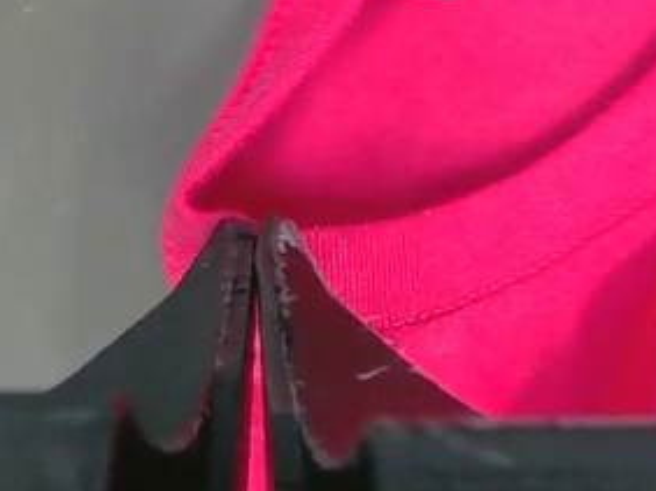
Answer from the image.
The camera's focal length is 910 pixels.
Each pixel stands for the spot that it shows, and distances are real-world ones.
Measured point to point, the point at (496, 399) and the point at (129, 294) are 69 millimeters apart.
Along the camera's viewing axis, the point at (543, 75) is 161 millimeters out.
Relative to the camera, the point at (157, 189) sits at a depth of 166 millimeters.
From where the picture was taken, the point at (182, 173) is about 163 millimeters away.
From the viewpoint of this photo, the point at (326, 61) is 157 millimeters away.
